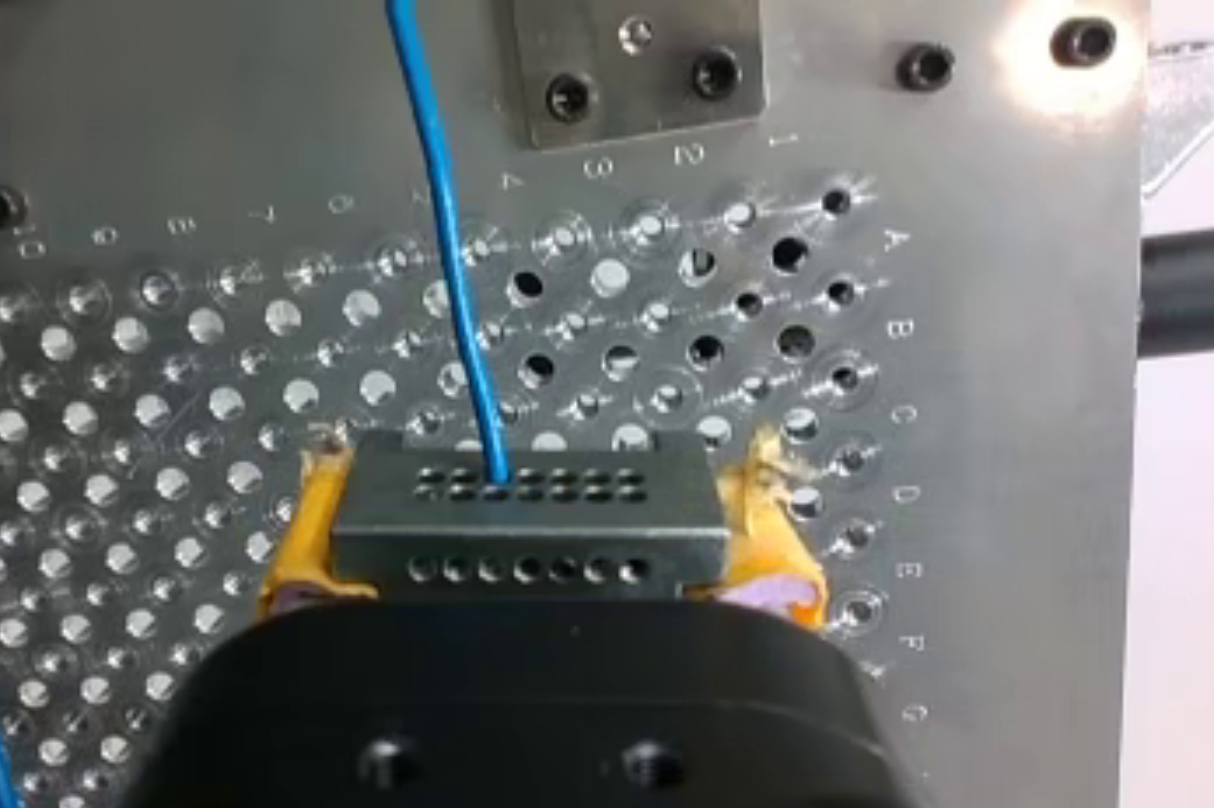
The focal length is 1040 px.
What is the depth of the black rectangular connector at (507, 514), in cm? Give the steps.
Actual size ~ 4.2 cm
Endpoints: (337, 514), (722, 514)
Apparent size = 722 - 337 = 385 px
Distance = focal length * actual size / apparent size = 1040 * 4.2 / 385 = 11.3 cm
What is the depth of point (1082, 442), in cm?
24.2
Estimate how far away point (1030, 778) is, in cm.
27.3
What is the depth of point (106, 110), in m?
0.246
